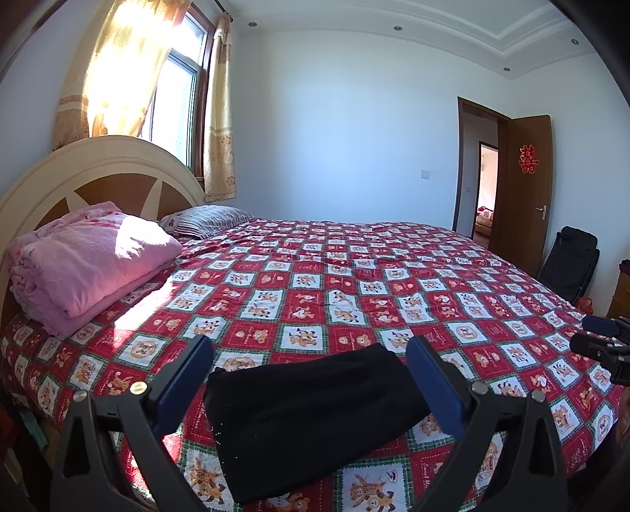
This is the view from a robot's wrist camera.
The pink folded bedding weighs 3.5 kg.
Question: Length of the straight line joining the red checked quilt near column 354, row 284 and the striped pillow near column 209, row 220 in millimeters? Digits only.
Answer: 901

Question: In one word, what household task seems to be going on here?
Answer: Folding

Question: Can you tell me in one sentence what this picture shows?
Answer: Two dark gripper arms reach toward a black piece of cloth lying on a bed with a red patterned cover, in a bedroom with a curtained window and an open wooden door.

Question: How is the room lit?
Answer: Bright daylight from the window

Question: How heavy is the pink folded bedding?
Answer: 3.5 kg

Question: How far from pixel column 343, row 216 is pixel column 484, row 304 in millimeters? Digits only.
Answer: 2001

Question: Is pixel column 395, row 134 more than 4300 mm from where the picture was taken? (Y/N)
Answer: N

